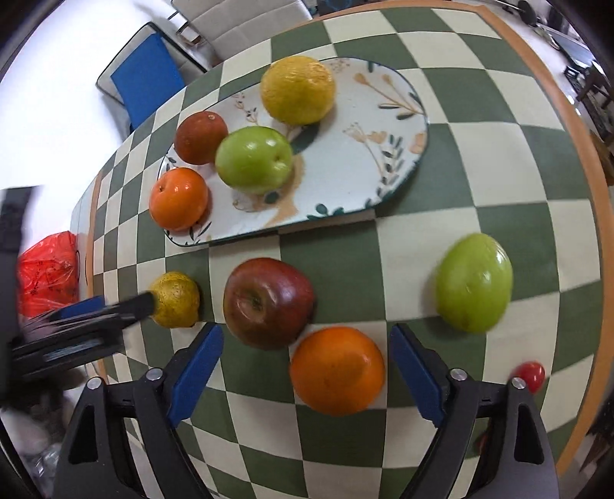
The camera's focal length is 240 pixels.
The apple at <269, 303> is at a depth of 137 mm.
The plate at <387, 127> has a depth from the camera of 158 mm.
Measured from the camera, the closer of the surface at <403, 165> and the surface at <329, 137> is the surface at <403, 165>.
The camera sees the cloth at <479, 161> at a depth of 139 mm.
